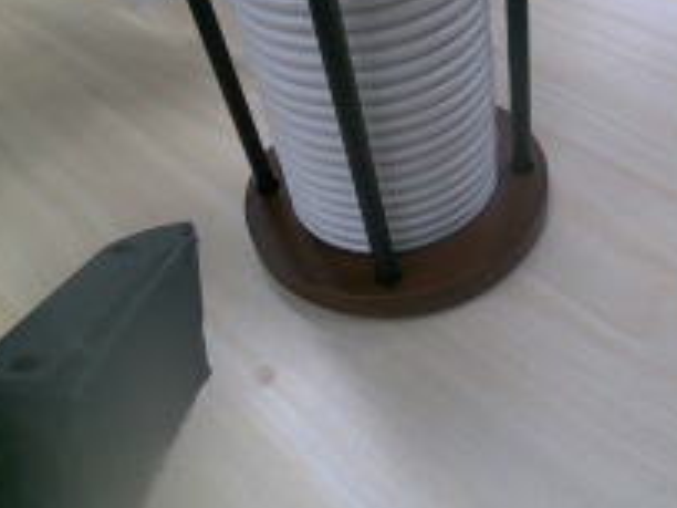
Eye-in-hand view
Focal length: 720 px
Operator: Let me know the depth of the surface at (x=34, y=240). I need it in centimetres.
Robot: approx. 28.7 cm
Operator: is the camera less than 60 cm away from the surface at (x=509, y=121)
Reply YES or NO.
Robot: YES
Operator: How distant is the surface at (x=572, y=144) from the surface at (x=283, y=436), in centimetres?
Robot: approx. 14.9 cm
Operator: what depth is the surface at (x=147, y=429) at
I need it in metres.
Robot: approx. 0.082 m
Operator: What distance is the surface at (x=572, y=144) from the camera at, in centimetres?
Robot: approx. 26.4 cm
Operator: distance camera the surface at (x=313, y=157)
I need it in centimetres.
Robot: approx. 20.9 cm
